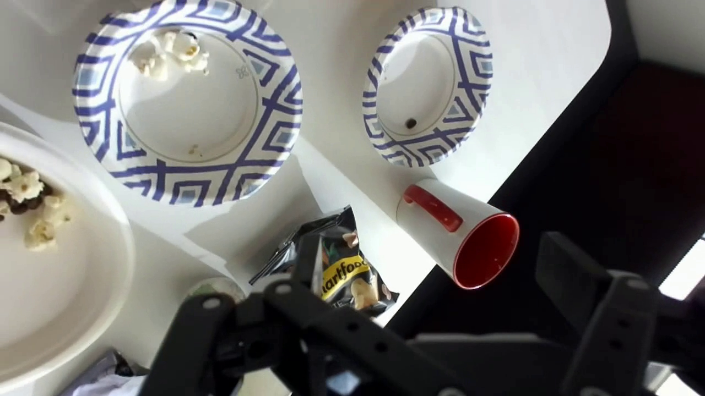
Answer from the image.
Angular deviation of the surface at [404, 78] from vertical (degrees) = 90
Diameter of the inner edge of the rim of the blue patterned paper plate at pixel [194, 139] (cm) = 13.6
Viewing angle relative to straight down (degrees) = 39
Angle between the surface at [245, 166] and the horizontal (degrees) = 57
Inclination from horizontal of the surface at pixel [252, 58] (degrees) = 60
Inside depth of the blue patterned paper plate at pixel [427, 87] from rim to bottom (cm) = 3.6
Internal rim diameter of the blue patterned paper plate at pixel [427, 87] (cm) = 13.4
